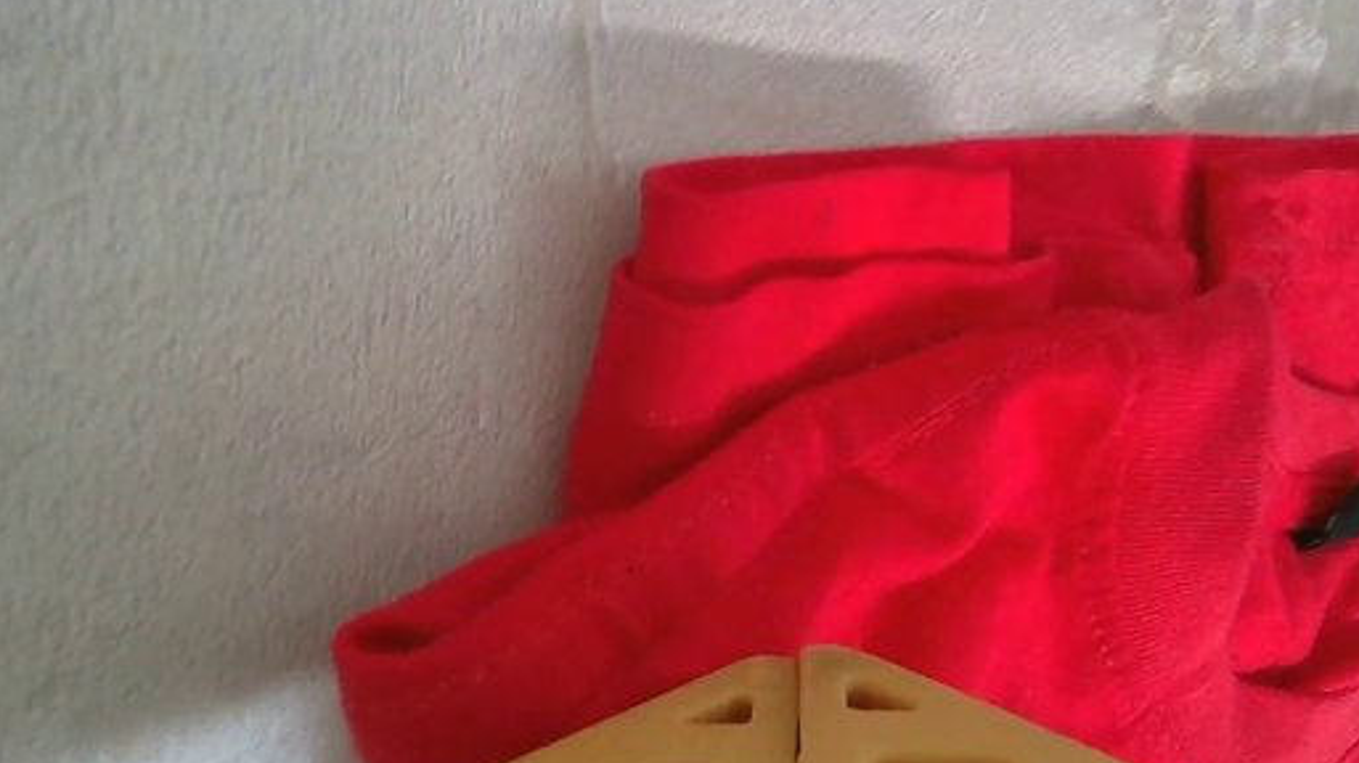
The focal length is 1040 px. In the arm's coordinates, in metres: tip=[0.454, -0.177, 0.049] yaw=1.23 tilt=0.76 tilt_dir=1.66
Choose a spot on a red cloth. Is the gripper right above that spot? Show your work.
Red cloth: pixel (992, 417)
Going straight down, the gripper lands at: (734, 660)
Error right in the picture: about 0.034 m
Error up in the picture: about 0.020 m
Picture right, in the arm's axes = (cos(yaw), sin(yaw)) = (cos(1.23), sin(1.23)) = (0.334, 0.942)
Picture up, in the arm's axes = (-sin(yaw), cos(yaw)) = (-0.942, 0.334)
Move = error right * picture right + error up * picture up = 0.034 * (0.334, 0.942) + 0.020 * (-0.942, 0.334) = (-0.007, 0.039) m
Goal = tip + move = (0.454, -0.177) + (-0.007, 0.039) = (0.447, -0.138) m
Length of the move = sqrt((-0.007)^2 + 0.039^2) = 0.040 m
Lined up (within 0.02 m)? 0.040 >= 0.02, so no
